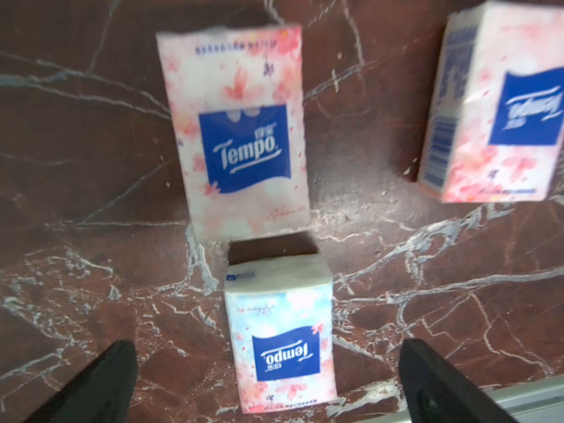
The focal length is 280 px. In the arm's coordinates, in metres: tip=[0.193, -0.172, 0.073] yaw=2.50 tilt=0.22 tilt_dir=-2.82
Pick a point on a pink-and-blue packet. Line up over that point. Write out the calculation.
Pink-and-blue packet: pixel (282, 334)
Spot straight below the gripper: (257, 280)
Error right in the image ≈ 0.011 m
Error up in the image ≈ -0.023 m
Image right, in the arm's axes = (cos(yaw), sin(yaw)) = (cos(2.50), sin(2.50)) = (-0.801, 0.598)
Image up, in the arm's axes = (-sin(yaw), cos(yaw)) = (-0.598, -0.801)
Move = error right × image right + error up × image up = 0.011 × (-0.801, 0.598) + (-0.023) × (-0.598, -0.801) = (0.005, 0.025) m
Target = tip + move = (0.193, -0.172) + (0.005, 0.025) = (0.198, -0.147) m
Distance to move = √(0.005² + 0.025²) = 0.025 m
Already lined up (within 0.02 m)? 0.025 ≥ 0.02, so no
